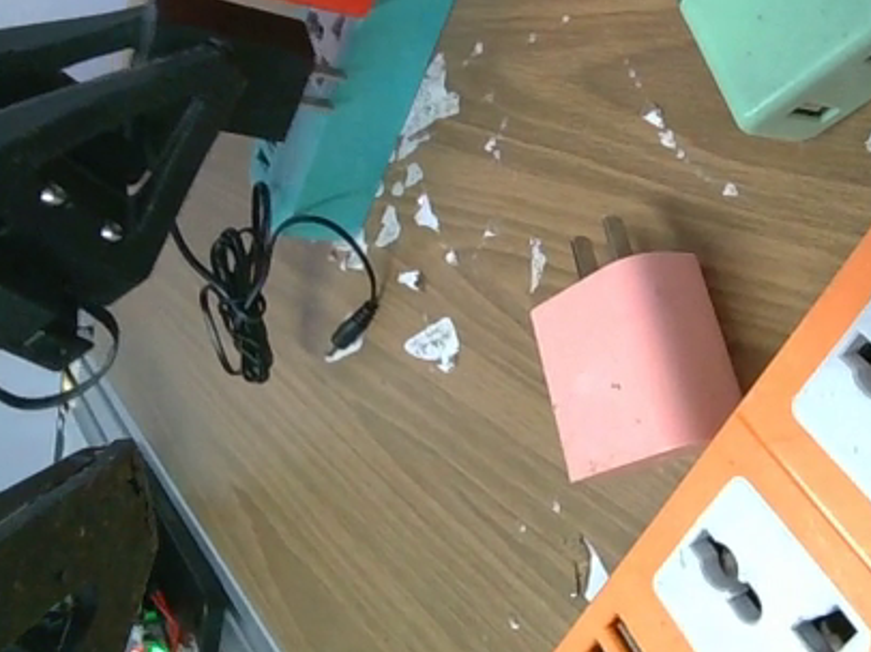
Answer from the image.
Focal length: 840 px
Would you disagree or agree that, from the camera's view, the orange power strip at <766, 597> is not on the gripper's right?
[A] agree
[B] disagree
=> [B]
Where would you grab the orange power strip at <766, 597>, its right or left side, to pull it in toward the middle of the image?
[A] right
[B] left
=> [B]
